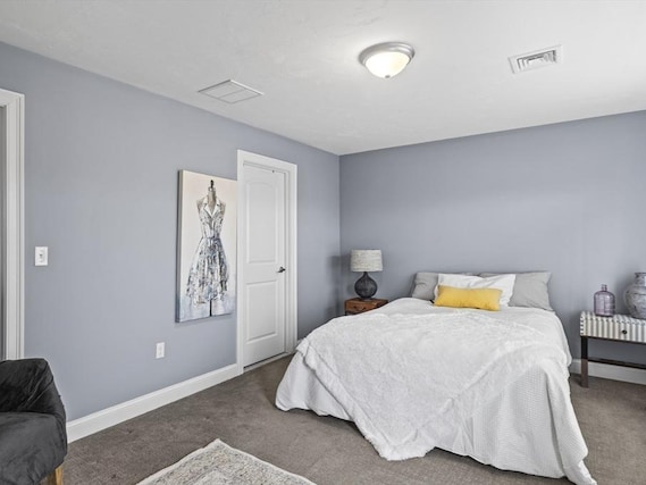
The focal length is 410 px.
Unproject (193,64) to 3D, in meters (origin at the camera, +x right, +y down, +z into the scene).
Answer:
(-0.81, -1.12, 2.55)

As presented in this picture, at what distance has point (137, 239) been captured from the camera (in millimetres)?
2930

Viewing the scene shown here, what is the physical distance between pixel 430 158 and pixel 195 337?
10.4ft

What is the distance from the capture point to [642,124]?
12.1ft

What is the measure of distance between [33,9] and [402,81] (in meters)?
2.17

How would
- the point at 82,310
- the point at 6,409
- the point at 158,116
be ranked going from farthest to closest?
the point at 158,116 > the point at 82,310 > the point at 6,409

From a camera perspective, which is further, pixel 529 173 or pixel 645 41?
pixel 529 173

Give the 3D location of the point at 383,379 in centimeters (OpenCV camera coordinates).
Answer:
(37, 86, 260)

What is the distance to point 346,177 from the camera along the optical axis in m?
5.28

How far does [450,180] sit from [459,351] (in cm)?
260

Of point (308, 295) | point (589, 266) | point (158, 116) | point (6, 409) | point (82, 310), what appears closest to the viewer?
point (6, 409)

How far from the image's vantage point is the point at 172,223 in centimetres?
316

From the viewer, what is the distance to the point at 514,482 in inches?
84.7

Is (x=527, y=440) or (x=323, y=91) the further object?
(x=323, y=91)

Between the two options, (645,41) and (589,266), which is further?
(589,266)

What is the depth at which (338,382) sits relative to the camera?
108 inches

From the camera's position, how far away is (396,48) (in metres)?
2.32

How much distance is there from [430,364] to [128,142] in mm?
2504

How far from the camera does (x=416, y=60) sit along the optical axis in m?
2.55

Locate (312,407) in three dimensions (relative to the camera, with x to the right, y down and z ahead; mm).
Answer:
(-74, 1148, 2872)

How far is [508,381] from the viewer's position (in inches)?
88.7

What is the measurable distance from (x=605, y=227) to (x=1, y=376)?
4.56m

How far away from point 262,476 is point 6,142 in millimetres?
2296
